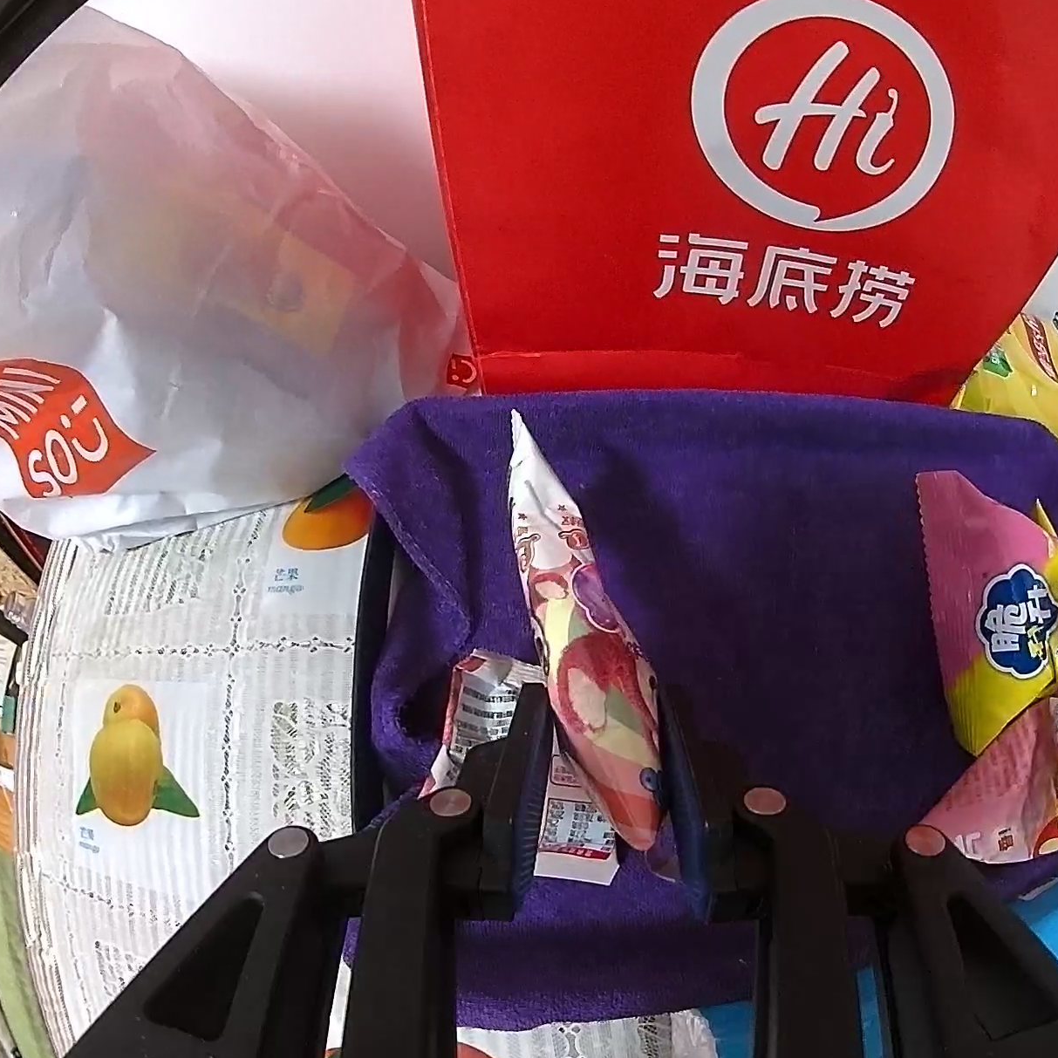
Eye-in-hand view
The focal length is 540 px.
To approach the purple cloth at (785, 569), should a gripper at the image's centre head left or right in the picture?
Right.
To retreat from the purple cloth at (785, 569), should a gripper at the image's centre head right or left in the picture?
Left.
